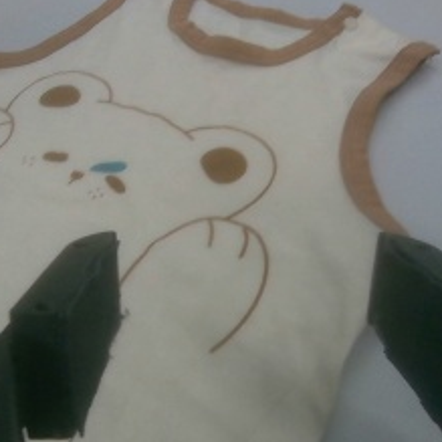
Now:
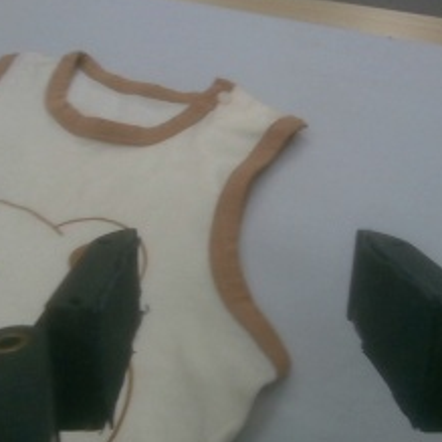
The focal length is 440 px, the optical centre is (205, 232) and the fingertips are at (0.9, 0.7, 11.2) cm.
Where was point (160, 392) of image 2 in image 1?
[295, 276]
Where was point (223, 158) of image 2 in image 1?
[350, 79]
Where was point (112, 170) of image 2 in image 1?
[237, 86]
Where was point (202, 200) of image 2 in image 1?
[330, 116]
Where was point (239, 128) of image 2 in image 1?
[366, 52]
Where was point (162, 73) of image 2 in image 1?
out of view
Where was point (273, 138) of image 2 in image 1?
[403, 62]
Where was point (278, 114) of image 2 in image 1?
[408, 40]
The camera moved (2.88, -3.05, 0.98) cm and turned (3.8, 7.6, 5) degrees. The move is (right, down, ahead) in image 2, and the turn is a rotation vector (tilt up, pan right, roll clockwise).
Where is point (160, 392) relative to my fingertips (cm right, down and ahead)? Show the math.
Same point in image 1: (295, 276)
Lens distortion: small
Corrected for the turn = (295, 276) rotated by (-3.8, -7.6, -5) degrees = (241, 299)
Disparity in y = 299 - 392 = -93 px
Pixels from centre = 299 - 232 = 67 px
Depth = (focal length · move down - pixels from centre · move ahead) / disparity = (440 · (-3.05) - 67 · 0.98) / (-93) = (-1342 - 65.66) / (-93) = -1407.66 / (-93) = 15.1 cm
Right of the camera = (x - centre x) · depth / focal length = (160 - 205) · 15.1 / 440 = -1.5 cm
Down from the camera = (y - centre y) · depth / focal length = (392 - 232) · 15.1 / 440 = 5.5 cm
From the fingertips = (right, down, depth) - fingertips = (-1.5, 5.5, 15.1) - (0.9, 0.7, 11.2) = (-2.4, 4.8, 3.9) cm
If I closed now, would that point be between the fingertips? no
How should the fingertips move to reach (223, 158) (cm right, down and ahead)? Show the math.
Same point in image 1: (350, 79)
Lens distortion: small
Corrected for the turn = (350, 79) rotated by (-3.8, -7.6, -5) degrees = (274, 106)
Disparity in y = 106 - 158 = -52 px
Pixels from centre = 106 - 232 = -126 px
Depth = (focal length · move down - pixels from centre · move ahead) / disparity = (440 · (-3.05) - (-126) · 0.98) / (-52) = (-1342 - (-123.48)) / (-52) = -1218.52 / (-52) = 23.4 cm
Right of the camera = (x - centre x) · depth / focal length = (223 - 205) · 23.4 / 440 = 1.0 cm
Down from the camera = (y - centre y) · depth / focal length = (158 - 232) · 23.4 / 440 = -3.9 cm
From the fingertips = (right, down, depth) - fingertips = (1.0, -3.9, 23.4) - (0.9, 0.7, 11.2) = (0.1, -4.6, 12.2) cm
If I closed now, would that point be between the fingertips? no
